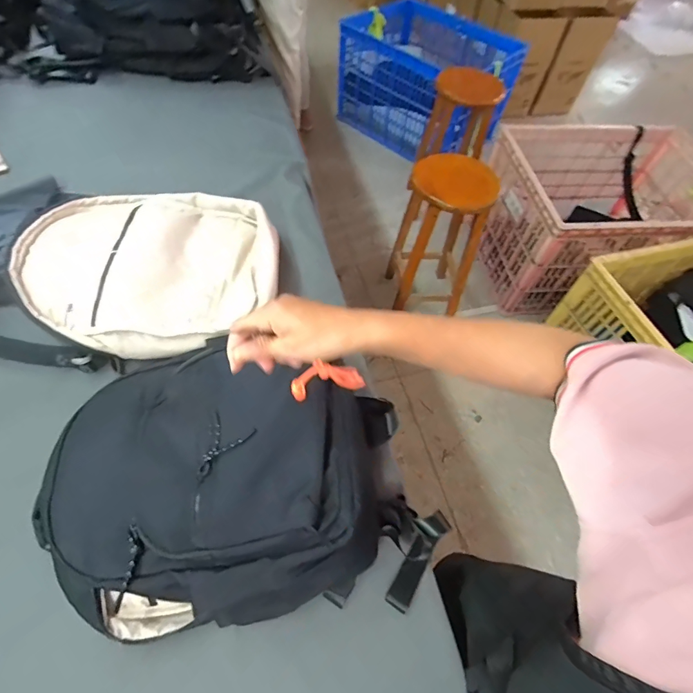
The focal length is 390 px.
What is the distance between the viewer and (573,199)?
7.090ft

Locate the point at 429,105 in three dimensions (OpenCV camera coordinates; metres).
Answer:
(0.501, -1.457, 2.343)

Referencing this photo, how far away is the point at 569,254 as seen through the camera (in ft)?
4.939

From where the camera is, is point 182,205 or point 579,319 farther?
point 579,319

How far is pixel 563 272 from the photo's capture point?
162.6 cm

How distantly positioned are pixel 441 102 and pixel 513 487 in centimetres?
177.1

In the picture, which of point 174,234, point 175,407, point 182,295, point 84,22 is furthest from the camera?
point 84,22

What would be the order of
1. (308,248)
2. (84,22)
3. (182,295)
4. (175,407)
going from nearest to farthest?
(175,407), (182,295), (308,248), (84,22)

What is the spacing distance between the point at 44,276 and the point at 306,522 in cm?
51.8

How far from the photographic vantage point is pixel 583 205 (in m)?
2.129

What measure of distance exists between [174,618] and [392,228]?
6.940 feet

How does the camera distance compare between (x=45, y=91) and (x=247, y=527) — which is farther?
(x=45, y=91)

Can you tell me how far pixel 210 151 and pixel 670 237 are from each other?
1546mm

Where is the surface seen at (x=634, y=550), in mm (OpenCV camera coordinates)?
(178, 126, 239)

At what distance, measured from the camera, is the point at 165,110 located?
3.321 ft

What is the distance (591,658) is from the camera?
211mm

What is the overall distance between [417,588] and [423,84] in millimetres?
2645

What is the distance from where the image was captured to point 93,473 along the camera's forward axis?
0.452 metres

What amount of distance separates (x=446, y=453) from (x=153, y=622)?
1.188 meters

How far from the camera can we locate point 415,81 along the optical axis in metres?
2.315

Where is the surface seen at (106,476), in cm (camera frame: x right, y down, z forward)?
(-27.9, 15.2, 45.0)

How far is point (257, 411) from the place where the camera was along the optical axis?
1.469ft

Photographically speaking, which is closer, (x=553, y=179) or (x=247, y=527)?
(x=247, y=527)
